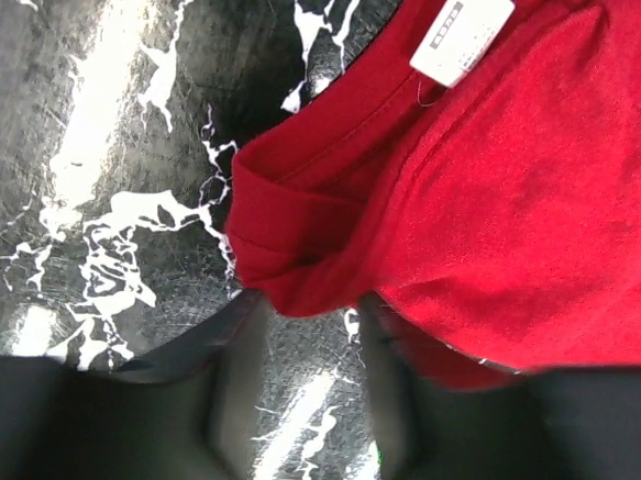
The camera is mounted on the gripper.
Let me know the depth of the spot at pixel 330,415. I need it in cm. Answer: 19.1
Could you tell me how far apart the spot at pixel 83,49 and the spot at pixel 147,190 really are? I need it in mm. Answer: 40
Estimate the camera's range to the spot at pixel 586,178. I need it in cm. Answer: 14.3
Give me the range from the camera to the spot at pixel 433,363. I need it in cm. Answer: 8.1
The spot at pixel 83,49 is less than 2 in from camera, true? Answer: no
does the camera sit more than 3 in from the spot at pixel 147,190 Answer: yes
